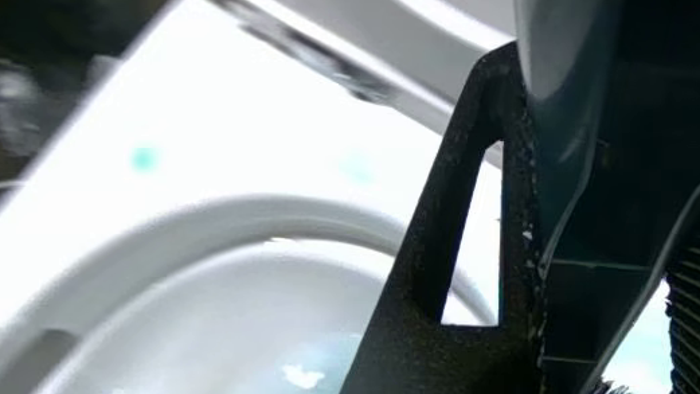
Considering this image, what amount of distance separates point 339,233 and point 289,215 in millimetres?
31

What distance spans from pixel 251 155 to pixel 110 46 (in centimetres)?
40.0

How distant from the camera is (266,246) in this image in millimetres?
516

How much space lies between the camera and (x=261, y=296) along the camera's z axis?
542 millimetres

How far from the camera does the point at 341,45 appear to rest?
1.436ft

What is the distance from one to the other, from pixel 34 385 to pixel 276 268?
137 mm

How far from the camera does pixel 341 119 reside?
47.0 cm

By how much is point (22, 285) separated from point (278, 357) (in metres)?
0.17

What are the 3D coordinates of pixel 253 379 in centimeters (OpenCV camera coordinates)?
(-5.7, 11.3, 57.5)

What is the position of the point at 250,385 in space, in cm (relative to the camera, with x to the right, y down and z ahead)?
(-5.8, 11.6, 57.5)

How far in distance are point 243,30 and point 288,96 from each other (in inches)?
2.02

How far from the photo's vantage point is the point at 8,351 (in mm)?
477

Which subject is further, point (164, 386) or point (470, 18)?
point (164, 386)

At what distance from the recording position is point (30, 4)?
0.76 metres

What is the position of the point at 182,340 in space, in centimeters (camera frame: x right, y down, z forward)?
(-9.5, 8.3, 54.9)

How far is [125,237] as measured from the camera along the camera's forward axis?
1.555ft

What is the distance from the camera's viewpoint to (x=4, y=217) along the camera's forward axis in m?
0.49

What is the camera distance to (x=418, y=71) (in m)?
0.41

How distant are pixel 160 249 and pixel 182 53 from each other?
4.29 inches
